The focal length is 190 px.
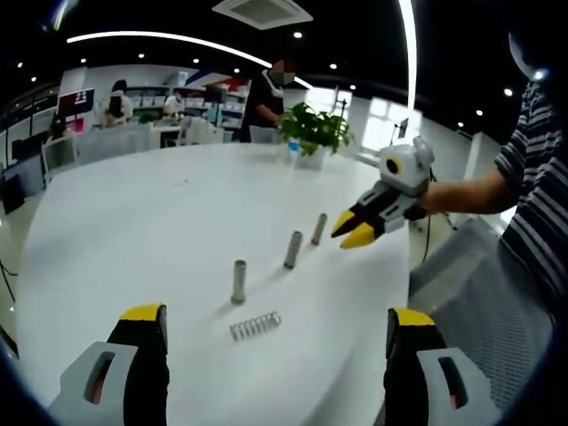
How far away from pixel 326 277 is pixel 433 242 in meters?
3.017

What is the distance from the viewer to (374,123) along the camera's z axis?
4.193 m

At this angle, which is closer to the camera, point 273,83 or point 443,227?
point 273,83

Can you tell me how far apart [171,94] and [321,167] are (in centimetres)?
461.4

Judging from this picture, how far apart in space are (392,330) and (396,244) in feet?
1.233

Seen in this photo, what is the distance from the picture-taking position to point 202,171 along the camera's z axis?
1.991ft

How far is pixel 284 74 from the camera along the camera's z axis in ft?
4.131

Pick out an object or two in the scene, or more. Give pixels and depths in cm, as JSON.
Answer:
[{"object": "loose spring", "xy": [254, 325], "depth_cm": 17.4}, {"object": "potted plant", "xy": [312, 130], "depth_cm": 87.9}]

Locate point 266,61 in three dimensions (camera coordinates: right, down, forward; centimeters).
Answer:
(-41.6, -384.1, 374.4)

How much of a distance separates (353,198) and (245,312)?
1.809 feet

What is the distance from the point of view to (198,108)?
13.103ft

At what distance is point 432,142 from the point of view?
347.9 cm

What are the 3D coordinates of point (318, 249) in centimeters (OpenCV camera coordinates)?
(6.0, 6.3, 32.7)

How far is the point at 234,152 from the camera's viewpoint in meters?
0.996

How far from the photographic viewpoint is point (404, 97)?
3.477 meters

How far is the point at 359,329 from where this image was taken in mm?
187

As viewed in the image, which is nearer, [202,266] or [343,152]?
[202,266]

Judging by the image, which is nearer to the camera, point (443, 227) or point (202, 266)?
point (202, 266)
